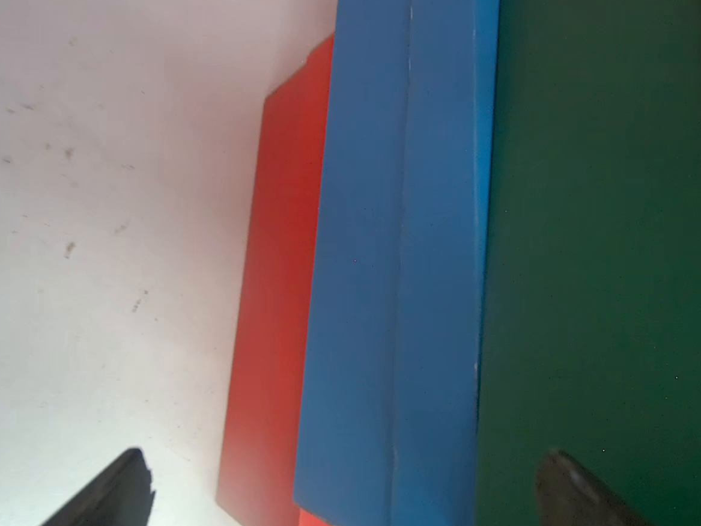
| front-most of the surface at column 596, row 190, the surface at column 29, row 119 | The surface at column 596, row 190 |
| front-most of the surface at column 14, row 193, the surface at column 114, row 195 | The surface at column 14, row 193 |
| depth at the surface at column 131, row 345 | 285 mm |
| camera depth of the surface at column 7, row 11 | 256 mm |
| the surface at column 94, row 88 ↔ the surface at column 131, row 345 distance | 178 mm |
